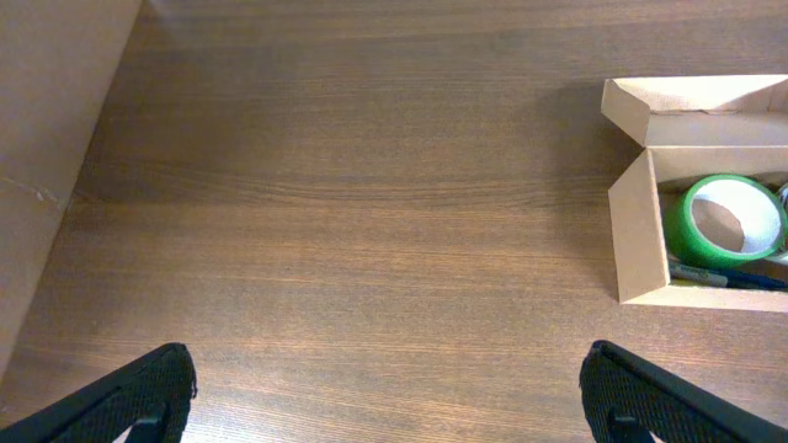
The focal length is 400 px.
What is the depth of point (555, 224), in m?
0.464
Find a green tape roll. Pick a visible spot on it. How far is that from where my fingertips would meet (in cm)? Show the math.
Where the fingertips would meet: pixel (391, 364), depth: about 9.5 cm
Green tape roll: pixel (736, 192), depth: about 41.3 cm
Ahead = object depth - fingertip depth = 41.3 - 9.5 = 31.8 cm
Right of the fingertips: about 35.7 cm
Down from the fingertips: about -6.5 cm
Distance = sqrt(ahead^2 + right^2 + down^2) = sqrt(31.8^2 + 35.7^2 + (-6.5)^2) = 48.2 cm
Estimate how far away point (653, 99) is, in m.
0.477
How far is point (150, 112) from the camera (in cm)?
61.1
